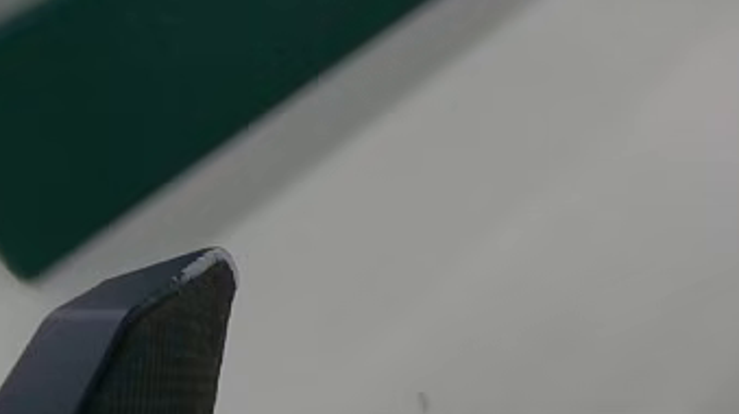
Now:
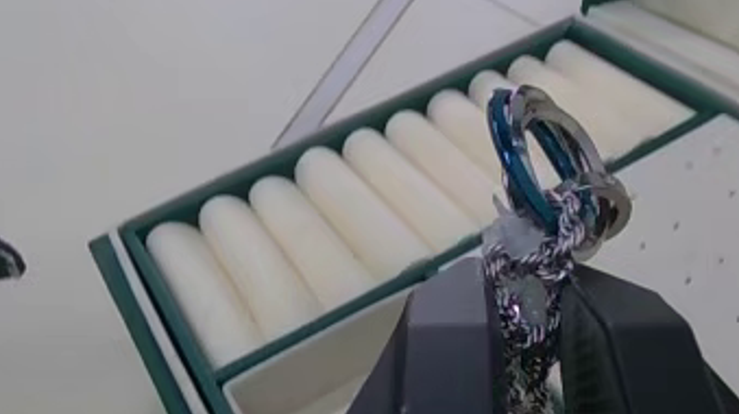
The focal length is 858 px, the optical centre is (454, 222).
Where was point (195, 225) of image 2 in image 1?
out of view
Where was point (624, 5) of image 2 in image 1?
out of view
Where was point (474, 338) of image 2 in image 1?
on the gripper
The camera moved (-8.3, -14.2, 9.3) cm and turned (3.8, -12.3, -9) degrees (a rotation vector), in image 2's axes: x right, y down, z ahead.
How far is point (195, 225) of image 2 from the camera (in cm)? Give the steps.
In image 1: out of view, so can't triangulate
Depth by eye ≈ 23.4 cm
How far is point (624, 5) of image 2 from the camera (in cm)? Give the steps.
In image 1: out of view, so can't triangulate
Depth by eye ≈ 28.3 cm
